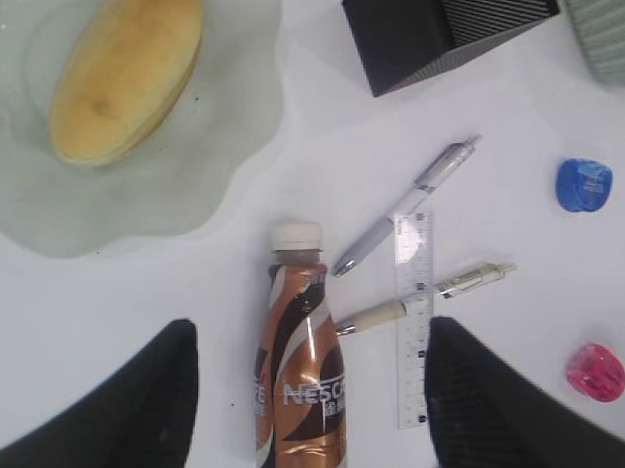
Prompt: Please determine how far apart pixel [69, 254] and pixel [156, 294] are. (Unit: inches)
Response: It's about 2.3 in.

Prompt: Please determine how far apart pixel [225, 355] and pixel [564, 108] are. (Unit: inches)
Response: It's about 12.3 in.

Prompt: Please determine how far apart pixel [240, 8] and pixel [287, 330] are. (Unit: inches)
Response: It's about 7.5 in.

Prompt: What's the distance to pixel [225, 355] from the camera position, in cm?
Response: Around 35.3 cm.

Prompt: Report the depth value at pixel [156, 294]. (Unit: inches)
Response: 13.4 in.

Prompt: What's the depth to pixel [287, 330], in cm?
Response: Roughly 31.7 cm.

